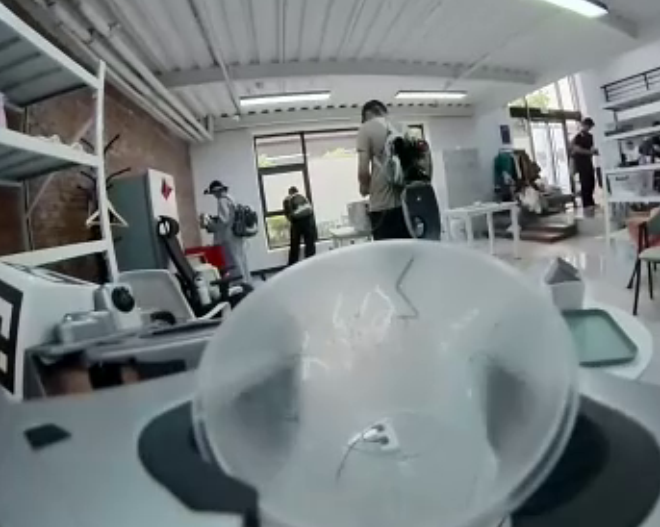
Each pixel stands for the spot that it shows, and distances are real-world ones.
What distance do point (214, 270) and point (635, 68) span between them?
10596 mm

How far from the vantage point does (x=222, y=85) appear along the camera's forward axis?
355.4 centimetres

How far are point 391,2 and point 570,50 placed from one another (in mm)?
2962

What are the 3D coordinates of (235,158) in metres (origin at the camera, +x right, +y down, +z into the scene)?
(-1.829, -1.914, 5.253)

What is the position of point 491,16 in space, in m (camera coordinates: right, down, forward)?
(1.649, -2.642, 2.101)

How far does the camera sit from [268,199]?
18.172ft

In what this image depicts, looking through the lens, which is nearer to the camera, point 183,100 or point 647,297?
point 647,297

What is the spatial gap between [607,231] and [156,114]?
608.7 cm

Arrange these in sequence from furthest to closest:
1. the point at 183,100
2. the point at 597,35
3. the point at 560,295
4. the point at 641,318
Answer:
the point at 183,100, the point at 597,35, the point at 641,318, the point at 560,295

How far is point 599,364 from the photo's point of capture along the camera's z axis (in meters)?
0.416

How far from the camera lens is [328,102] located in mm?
4754

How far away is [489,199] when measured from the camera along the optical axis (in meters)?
5.304

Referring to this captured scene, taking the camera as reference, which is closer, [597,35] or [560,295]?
[560,295]

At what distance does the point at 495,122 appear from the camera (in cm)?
516.5

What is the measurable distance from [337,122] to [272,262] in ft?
9.870

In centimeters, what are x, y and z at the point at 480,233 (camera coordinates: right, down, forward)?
(286.0, -51.6, 506.0)

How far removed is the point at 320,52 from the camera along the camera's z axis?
2.989m

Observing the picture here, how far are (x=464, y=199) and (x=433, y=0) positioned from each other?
12.983 feet

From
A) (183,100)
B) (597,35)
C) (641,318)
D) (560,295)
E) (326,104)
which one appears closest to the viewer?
(560,295)

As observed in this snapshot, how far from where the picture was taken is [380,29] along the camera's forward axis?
2507 millimetres

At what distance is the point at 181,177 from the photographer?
4.545 meters

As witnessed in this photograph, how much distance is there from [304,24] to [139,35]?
65.33 inches

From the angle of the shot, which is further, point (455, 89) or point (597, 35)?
point (455, 89)
